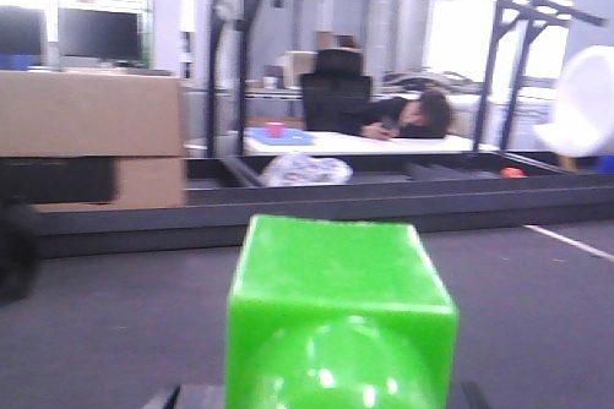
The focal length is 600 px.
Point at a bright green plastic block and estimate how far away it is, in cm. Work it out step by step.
Pixel: (341, 338)
Edge pixels: (226, 393), (449, 393)
Size in pixels = 449 - 226 = 223 px
True size: about 3.4 cm
Depth = focal length * true size / size in pixels = 600 * 3.4 / 223 = 9.1 cm
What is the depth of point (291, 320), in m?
0.09
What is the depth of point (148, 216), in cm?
102.0
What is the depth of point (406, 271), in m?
0.11
